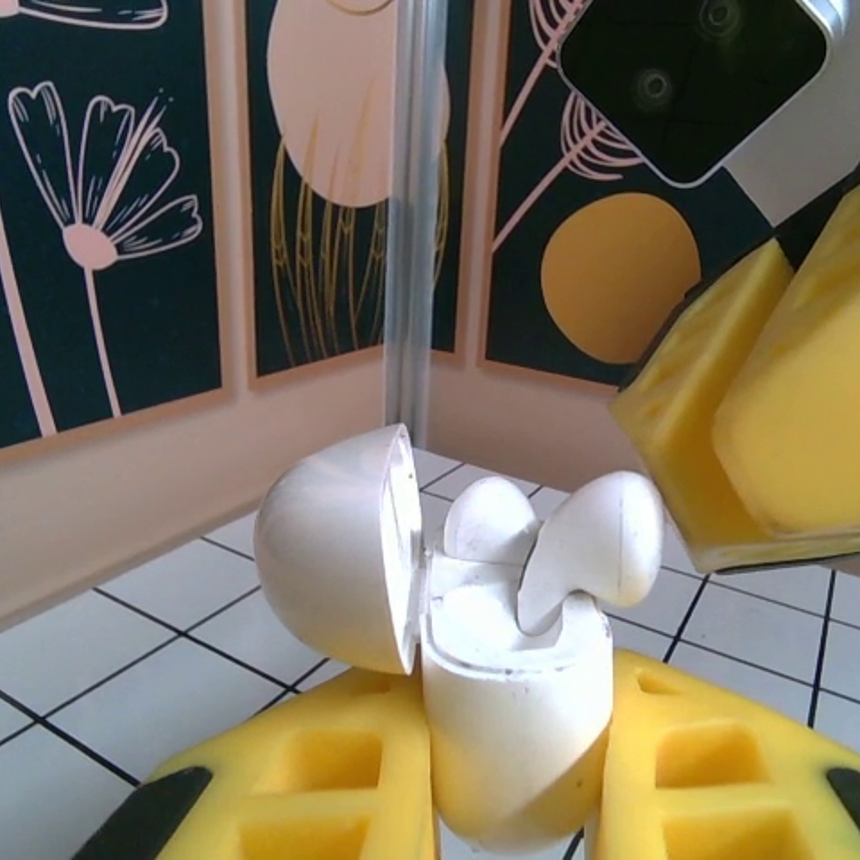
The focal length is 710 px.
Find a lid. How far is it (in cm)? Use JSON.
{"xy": [341, 518], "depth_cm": 7.3}
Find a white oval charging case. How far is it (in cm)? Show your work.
Location: (520, 703)
Endpoints: (269, 601), (611, 672)
Span in pixels = sqrt((611 - 269)^2 + (672 - 601)^2) = 349 px
Real span ≈ 3.8 cm
Distance = focal length * real span / span in pixels = 710 * 3.8 / 349 = 7.7 cm
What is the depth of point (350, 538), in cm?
7.2
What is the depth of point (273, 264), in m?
0.686
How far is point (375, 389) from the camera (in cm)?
88.0
